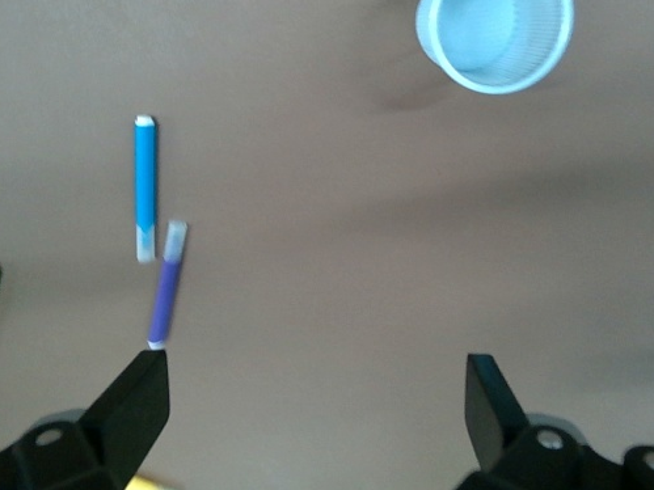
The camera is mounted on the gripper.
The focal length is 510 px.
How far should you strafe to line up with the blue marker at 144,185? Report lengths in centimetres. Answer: To be in line with the blue marker at 144,185, the fingertips should slide 17.2 cm to the left.
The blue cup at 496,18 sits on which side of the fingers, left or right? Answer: With respect to the fingers, the blue cup at 496,18 is located on the right.
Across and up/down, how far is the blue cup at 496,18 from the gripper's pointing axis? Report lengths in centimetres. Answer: To center the blue cup at 496,18 on the tool axis, the gripper moves 12.6 cm to the right and 16.0 cm up.
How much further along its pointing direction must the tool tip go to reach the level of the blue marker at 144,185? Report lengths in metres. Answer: Counting only the direction the gripper points, the blue marker at 144,185 is ahead of the jaw tips by 0.287 m.
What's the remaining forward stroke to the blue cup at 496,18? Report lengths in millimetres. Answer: In the pointing direction, the distance still to close between the jaws and the blue cup at 496,18 is 261 mm.
